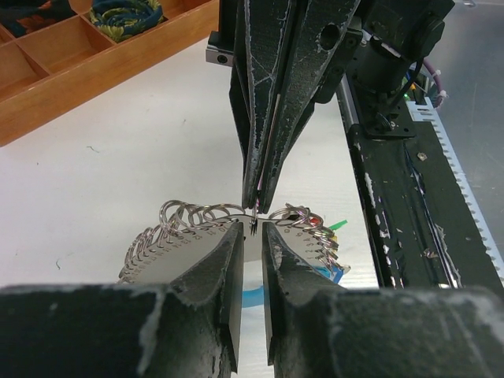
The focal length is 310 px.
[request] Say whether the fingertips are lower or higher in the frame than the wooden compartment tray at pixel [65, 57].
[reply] lower
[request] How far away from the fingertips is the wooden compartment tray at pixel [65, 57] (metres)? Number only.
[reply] 0.421
